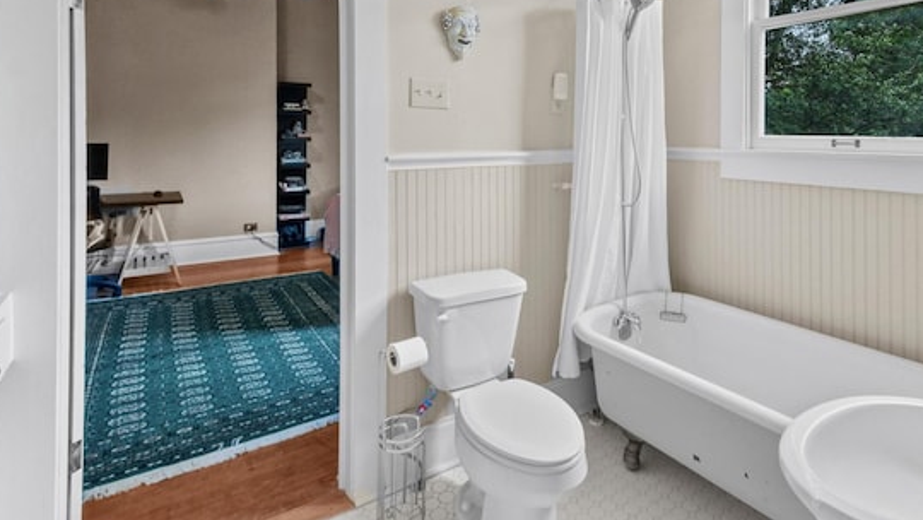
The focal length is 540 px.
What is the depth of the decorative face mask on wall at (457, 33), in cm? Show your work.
Opposite edges: (459, 6), (459, 60)
Physical size ≈ 20.4 cm
Size in the image = 60 - 6 = 54 px
Depth = focal length · physical size / size in the image = 540 · 20.4 / 54 = 204.0 cm
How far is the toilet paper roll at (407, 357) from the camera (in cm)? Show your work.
Opposite edges: (386, 361), (428, 349)
Physical size ≈ 14.6 cm
Size in the image = √((428 - 386)² + (361 - 349)²) = 44 px
Depth = focal length · physical size / size in the image = 540 · 14.6 / 44 = 179.2 cm
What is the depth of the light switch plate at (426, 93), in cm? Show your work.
Opposite edges: (408, 93), (449, 93)
Physical size ≈ 15.1 cm
Size in the image = 449 - 408 = 41 px
Depth = focal length · physical size / size in the image = 540 · 15.1 / 41 = 198.9 cm
